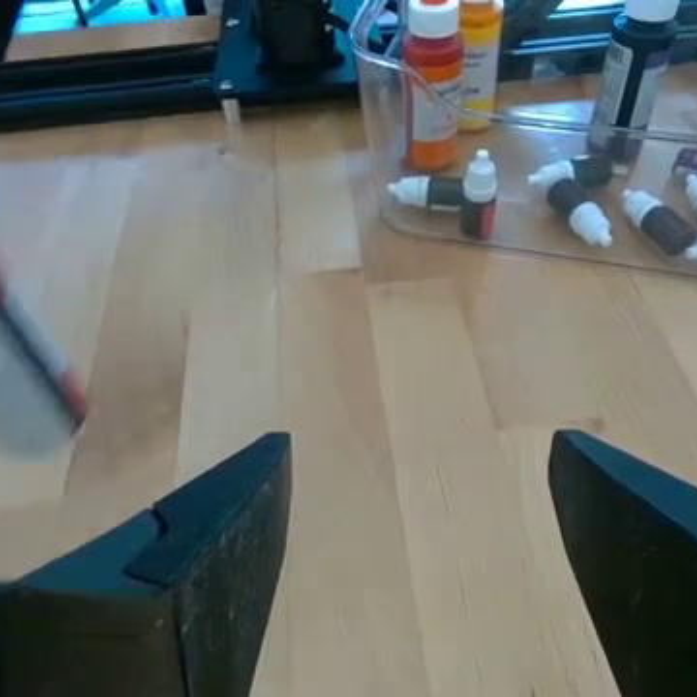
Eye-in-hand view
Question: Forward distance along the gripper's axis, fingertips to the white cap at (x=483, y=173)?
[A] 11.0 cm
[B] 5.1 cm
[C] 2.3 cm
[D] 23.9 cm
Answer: D

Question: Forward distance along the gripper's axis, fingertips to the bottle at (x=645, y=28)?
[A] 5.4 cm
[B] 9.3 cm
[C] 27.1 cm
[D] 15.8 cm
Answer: C

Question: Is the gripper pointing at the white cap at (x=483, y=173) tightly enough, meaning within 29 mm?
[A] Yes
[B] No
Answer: B

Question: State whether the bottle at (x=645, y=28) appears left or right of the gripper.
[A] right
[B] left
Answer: A

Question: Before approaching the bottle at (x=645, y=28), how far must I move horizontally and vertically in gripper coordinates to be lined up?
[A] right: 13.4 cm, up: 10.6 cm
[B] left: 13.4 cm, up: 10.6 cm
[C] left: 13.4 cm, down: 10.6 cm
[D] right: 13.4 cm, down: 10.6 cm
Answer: A

